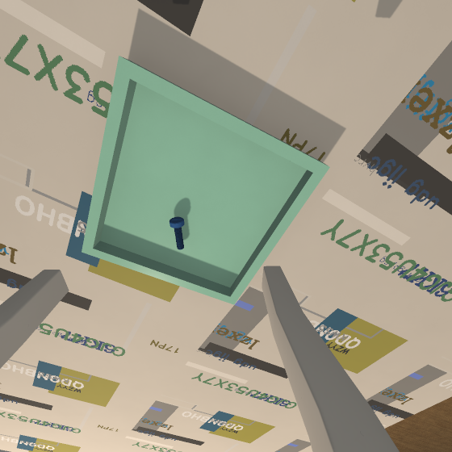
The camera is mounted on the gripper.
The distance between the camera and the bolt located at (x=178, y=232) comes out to 17.8 centimeters.
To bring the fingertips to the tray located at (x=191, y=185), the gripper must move 0.6 centimeters right, 2.4 centimeters up and 7.7 centimeters forward.
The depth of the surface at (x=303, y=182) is 15.8 centimeters.
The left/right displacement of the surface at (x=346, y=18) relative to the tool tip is 9.9 centimeters right.
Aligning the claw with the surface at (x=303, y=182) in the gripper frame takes 8.7 centimeters right and 2.9 centimeters up.
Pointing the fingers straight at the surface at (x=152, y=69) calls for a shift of 1.3 centimeters left and 9.7 centimeters up.
